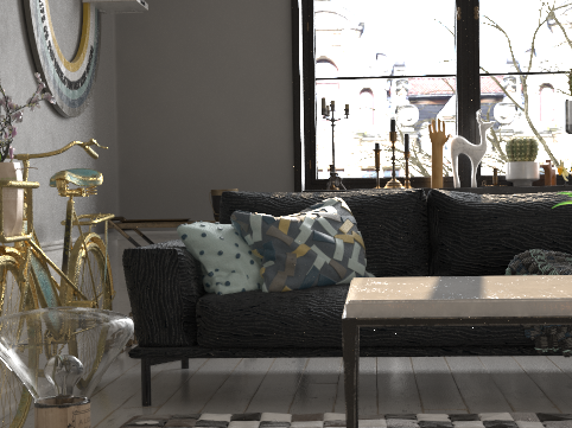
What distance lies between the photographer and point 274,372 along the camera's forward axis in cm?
453

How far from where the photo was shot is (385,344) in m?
3.73

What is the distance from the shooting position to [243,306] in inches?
150

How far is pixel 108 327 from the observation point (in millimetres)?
2989

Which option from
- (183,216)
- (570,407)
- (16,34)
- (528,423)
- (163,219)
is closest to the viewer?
(528,423)

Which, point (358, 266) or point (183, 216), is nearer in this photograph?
point (358, 266)

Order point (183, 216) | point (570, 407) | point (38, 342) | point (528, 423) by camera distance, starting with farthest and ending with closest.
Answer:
point (183, 216)
point (570, 407)
point (528, 423)
point (38, 342)

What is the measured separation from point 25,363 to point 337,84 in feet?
111

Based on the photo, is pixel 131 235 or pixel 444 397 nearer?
pixel 444 397

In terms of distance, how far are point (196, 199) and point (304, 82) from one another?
86cm

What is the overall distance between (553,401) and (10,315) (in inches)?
77.0

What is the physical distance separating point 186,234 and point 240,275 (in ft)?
0.84

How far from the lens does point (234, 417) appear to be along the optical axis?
3.51m

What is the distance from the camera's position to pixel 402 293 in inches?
104

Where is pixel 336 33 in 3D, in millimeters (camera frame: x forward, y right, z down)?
(36243, 1739, -6208)

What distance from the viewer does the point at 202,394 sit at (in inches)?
160

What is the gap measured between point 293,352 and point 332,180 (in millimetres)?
1880

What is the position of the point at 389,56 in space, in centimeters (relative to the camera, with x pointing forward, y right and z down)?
(3611, 357, -541)

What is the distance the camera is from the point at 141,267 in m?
3.85

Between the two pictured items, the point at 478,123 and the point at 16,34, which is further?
the point at 478,123

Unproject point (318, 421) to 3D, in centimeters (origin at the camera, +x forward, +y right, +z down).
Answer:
(343, 11, 68)

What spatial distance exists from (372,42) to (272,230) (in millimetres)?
32852

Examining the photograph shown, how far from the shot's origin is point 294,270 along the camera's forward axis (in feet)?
13.0
